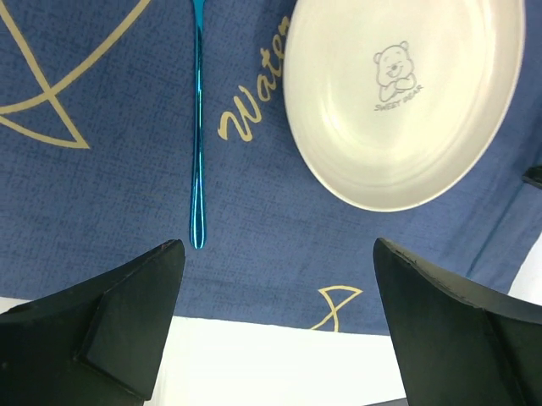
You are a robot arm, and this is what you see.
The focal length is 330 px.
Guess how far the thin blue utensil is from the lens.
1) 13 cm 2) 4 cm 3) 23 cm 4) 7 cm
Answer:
3
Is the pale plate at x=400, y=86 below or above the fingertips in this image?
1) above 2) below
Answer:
1
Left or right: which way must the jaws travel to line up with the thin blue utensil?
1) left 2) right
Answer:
1
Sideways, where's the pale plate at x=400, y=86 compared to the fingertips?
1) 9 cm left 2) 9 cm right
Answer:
2
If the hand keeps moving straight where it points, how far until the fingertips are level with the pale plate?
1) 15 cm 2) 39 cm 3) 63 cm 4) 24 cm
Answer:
1
